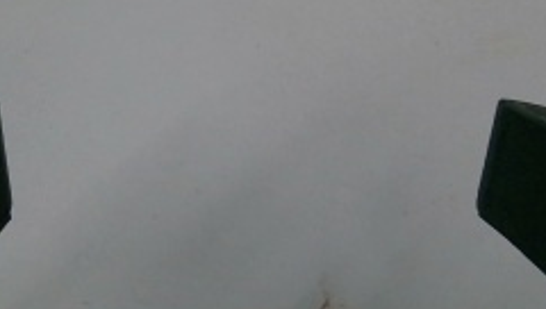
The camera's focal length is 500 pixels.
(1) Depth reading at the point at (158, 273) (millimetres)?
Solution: 161 millimetres.
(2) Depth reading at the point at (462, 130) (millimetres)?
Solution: 176 millimetres.
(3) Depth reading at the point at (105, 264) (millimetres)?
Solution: 164 millimetres.
